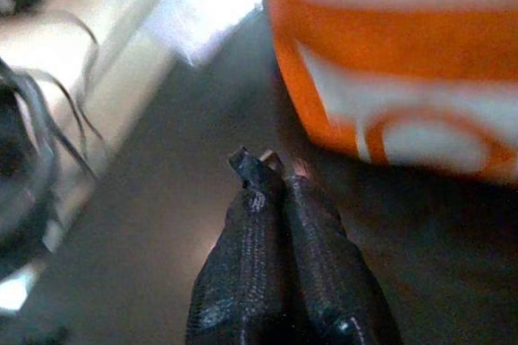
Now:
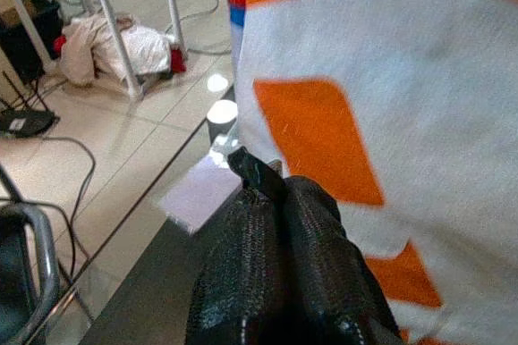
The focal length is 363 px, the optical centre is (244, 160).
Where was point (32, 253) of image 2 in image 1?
[26, 123]
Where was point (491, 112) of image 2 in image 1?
out of view
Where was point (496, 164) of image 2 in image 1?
out of view
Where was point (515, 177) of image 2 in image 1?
out of view
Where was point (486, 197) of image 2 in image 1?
out of view
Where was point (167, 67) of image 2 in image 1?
out of view
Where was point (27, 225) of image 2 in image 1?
[16, 94]
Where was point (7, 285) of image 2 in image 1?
[5, 157]
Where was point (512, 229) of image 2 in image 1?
out of view
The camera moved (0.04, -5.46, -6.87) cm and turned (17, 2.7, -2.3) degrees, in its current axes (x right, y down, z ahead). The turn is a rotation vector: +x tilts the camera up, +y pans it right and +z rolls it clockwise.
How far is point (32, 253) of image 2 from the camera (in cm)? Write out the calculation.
In image 1: (26, 123)
Lens distortion: small
Without the rotation = (26, 123) rotated by (-17, -2.7, 2.3) degrees = (-1, 223)
Shift in x = -1 - 32 = -33 px
Pixels from centre = -1 - 244 = -245 px
Depth = (focal length * move right - pixels from centre * move ahead) / shift = (363 * 0.04 - (-245) * (-6.87)) / (-33) = (14.52 - 1683.15) / (-33) = -1668.63 / (-33) = 50.6 cm
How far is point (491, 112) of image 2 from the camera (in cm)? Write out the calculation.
In image 1: out of view, so can't triangulate
Depth ~ 9.5 cm
